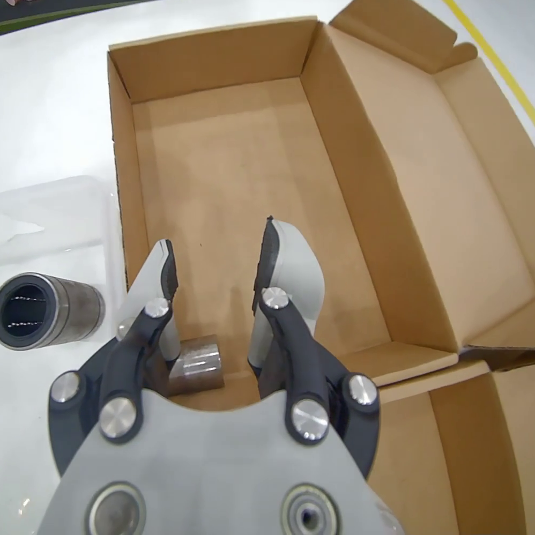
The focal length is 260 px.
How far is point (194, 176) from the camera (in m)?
0.261
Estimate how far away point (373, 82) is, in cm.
22.8
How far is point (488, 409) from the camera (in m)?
0.155
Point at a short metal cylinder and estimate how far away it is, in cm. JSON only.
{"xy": [199, 363], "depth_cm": 18.4}
